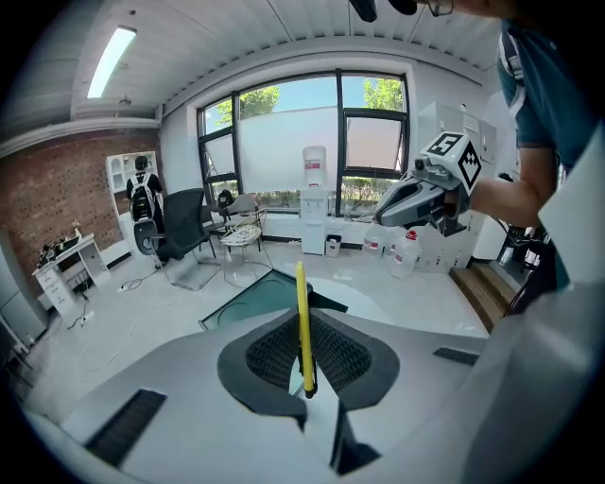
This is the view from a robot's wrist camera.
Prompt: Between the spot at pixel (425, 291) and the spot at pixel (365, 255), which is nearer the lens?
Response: the spot at pixel (425, 291)

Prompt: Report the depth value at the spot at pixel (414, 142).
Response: 1.53 m

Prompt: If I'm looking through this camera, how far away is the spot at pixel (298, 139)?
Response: 2.09 m

